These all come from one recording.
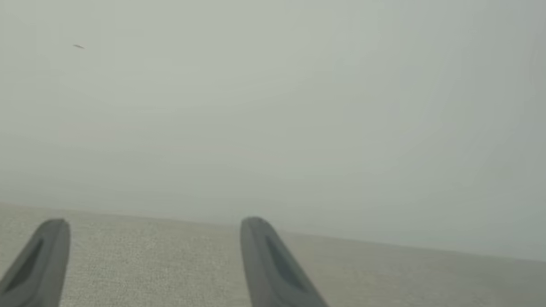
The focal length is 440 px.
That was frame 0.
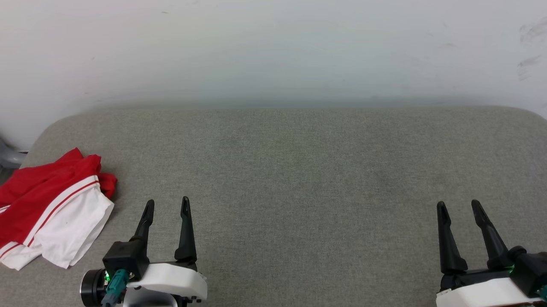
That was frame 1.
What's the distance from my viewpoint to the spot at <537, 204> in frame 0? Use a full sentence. The spot at <537, 204> in frame 0 appears at a camera distance of 77.3 cm.
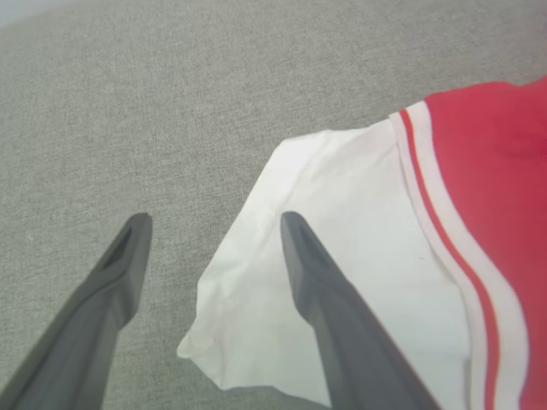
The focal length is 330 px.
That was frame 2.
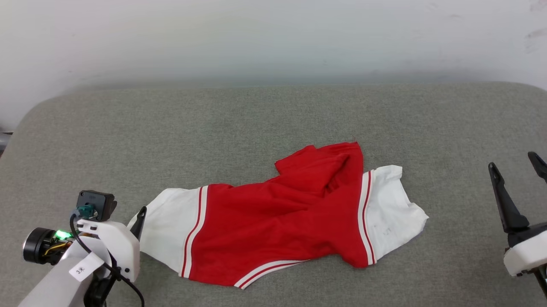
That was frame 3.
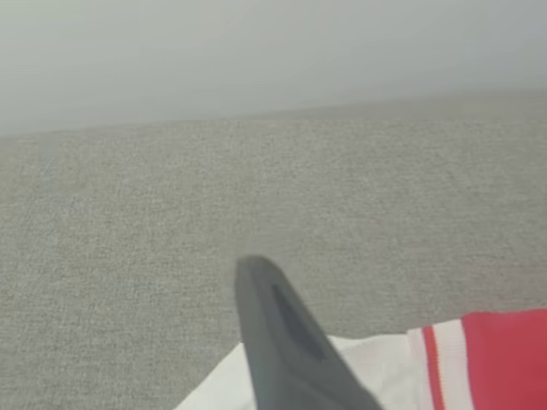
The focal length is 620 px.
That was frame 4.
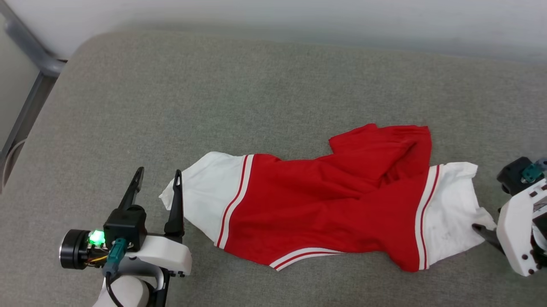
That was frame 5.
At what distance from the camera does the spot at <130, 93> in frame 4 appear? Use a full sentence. The scene depth at the spot at <130, 93> in frame 4 is 59.8 cm.
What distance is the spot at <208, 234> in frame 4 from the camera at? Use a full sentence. The spot at <208, 234> in frame 4 lies at roughly 31.0 cm from the camera.
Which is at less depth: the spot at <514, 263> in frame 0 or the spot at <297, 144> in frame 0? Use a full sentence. In the depth comparison of the spot at <514, 263> in frame 0 and the spot at <297, 144> in frame 0, the closer one is the spot at <514, 263> in frame 0.
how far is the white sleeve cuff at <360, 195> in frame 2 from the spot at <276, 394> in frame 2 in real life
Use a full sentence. The actual distance between the spot at <276, 394> in frame 2 and the white sleeve cuff at <360, 195> in frame 2 is close to 9.6 cm.
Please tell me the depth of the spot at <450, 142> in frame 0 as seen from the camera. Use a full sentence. The spot at <450, 142> in frame 0 appears at a camera distance of 70.6 cm.
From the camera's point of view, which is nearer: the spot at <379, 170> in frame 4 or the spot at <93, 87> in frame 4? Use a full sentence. Out of the spot at <379, 170> in frame 4 and the spot at <93, 87> in frame 4, closest to the camera is the spot at <379, 170> in frame 4.
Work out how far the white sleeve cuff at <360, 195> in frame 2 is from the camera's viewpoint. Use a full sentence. The camera is separated from the white sleeve cuff at <360, 195> in frame 2 by 16.8 cm.
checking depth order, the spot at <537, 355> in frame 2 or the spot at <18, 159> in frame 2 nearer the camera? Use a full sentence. Between the spot at <537, 355> in frame 2 and the spot at <18, 159> in frame 2, the lens is nearest to the spot at <537, 355> in frame 2.
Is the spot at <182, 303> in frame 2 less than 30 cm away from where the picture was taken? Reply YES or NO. YES
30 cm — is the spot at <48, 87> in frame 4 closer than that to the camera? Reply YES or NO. NO
